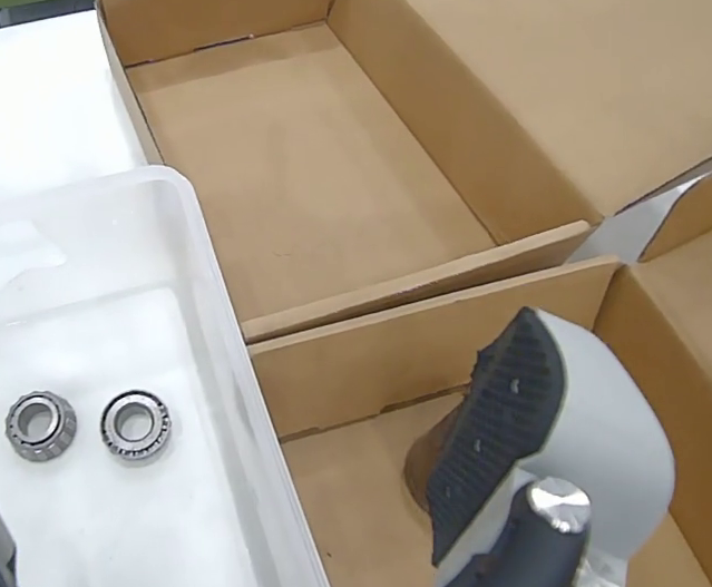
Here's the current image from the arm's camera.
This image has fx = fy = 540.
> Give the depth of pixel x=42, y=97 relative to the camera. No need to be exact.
~40 centimetres
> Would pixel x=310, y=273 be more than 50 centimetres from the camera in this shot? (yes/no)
no
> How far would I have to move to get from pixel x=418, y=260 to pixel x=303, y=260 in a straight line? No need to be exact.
~8 centimetres
